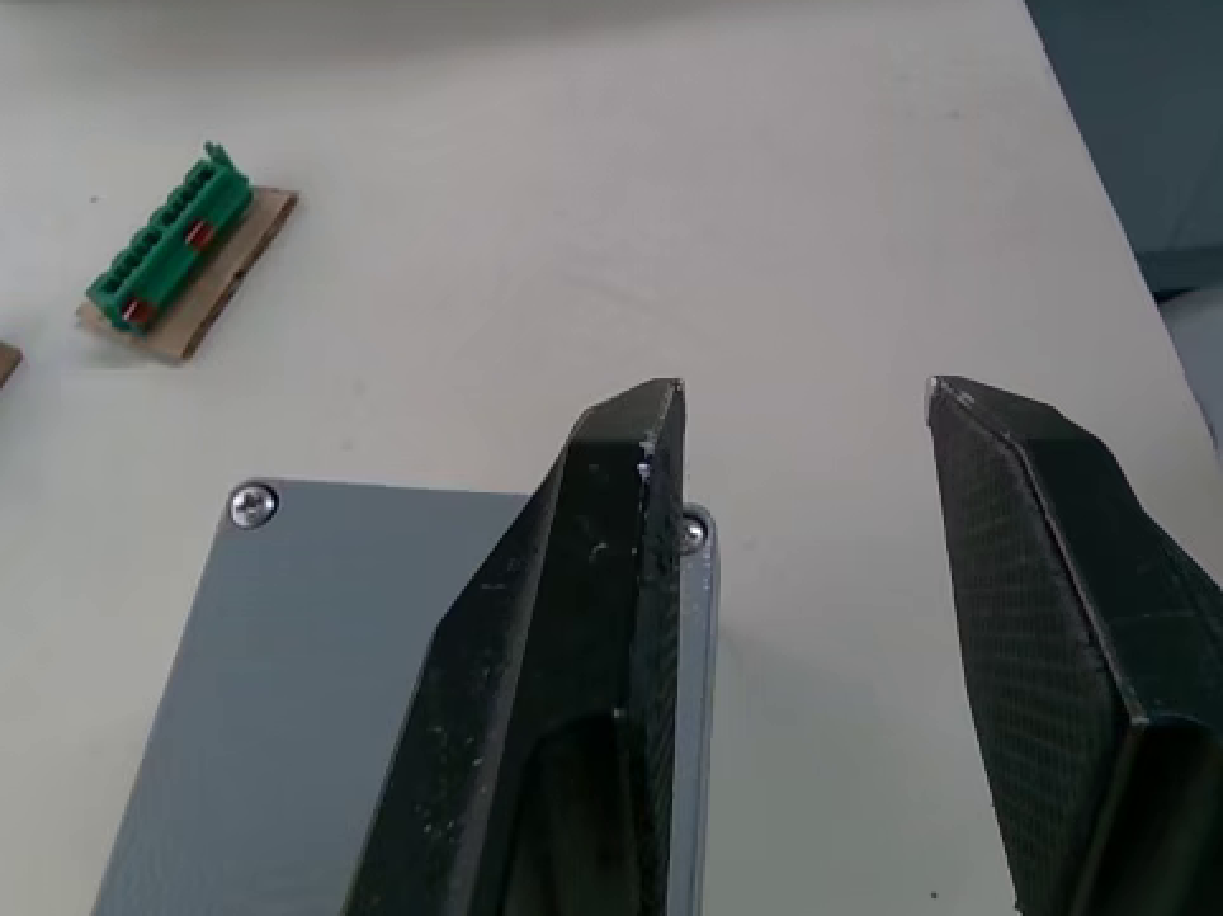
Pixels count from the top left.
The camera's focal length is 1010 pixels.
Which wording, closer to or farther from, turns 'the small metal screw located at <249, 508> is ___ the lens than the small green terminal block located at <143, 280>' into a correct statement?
Closer to.
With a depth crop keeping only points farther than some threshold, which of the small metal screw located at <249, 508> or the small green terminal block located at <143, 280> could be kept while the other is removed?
The small green terminal block.
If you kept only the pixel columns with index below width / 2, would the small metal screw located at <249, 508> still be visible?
Yes.
